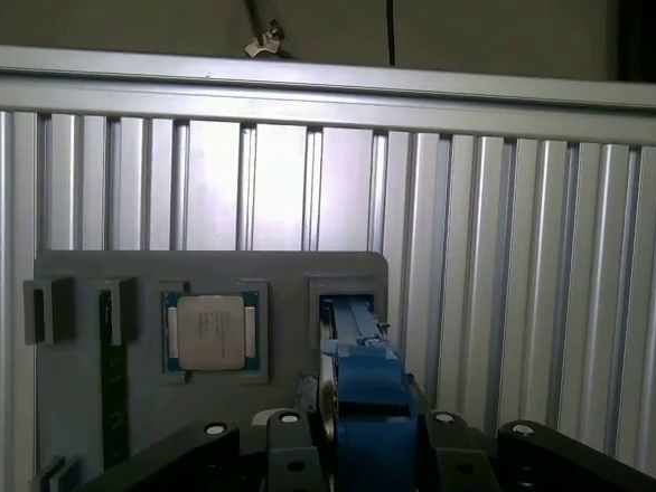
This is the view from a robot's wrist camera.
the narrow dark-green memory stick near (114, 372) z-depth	0.241m
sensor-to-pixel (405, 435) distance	0.112m
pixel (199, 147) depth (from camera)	0.257m
